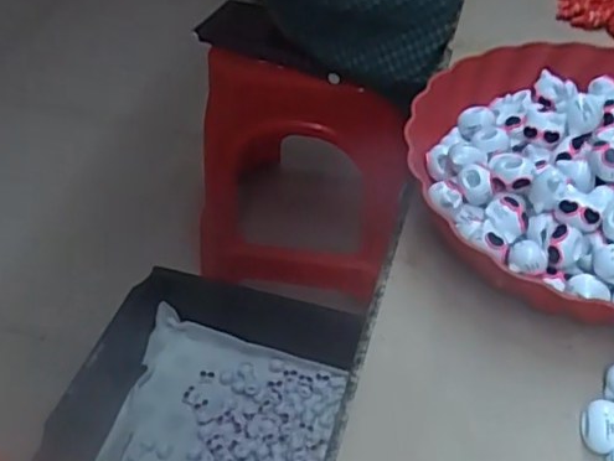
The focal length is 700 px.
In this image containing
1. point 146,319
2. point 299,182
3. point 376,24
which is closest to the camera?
point 376,24

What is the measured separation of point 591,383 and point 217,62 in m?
0.804

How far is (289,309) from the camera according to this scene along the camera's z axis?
112.0cm

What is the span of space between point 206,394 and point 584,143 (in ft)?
2.829

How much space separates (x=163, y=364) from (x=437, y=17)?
72.0 cm

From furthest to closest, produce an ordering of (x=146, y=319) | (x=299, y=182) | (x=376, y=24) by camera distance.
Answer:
(x=299, y=182)
(x=146, y=319)
(x=376, y=24)

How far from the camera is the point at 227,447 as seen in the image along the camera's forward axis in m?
1.087

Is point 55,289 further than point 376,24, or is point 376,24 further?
point 55,289

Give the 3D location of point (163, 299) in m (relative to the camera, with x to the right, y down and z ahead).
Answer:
(-0.233, 0.112, 1.158)

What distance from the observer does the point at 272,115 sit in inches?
41.01

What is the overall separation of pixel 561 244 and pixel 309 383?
813 mm

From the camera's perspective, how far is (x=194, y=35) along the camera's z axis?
1.047 metres

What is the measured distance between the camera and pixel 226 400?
1.142m

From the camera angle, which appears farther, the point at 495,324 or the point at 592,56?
the point at 592,56

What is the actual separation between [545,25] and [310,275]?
0.658 metres

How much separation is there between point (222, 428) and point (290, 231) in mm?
723

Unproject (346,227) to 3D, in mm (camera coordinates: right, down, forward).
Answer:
(98, -7, 1721)

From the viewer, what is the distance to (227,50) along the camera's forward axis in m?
1.051

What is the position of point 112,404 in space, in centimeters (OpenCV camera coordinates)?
(-30.5, 27.5, 112.2)

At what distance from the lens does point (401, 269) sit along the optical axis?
1.394 ft

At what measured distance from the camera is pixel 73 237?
67.89 inches

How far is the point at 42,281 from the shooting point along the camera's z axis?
183.8 centimetres

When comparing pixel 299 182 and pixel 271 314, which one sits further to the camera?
pixel 299 182
